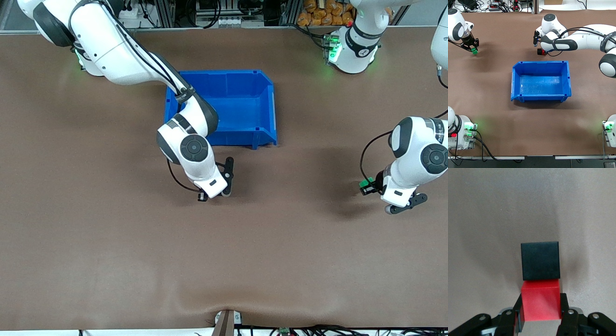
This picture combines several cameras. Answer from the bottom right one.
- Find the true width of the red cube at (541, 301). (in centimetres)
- Approx. 3.3 centimetres
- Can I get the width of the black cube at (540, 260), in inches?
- Approx. 1.3 inches
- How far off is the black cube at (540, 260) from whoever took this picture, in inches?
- Approx. 4.9 inches
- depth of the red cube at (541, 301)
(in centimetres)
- Approx. 12.3 centimetres
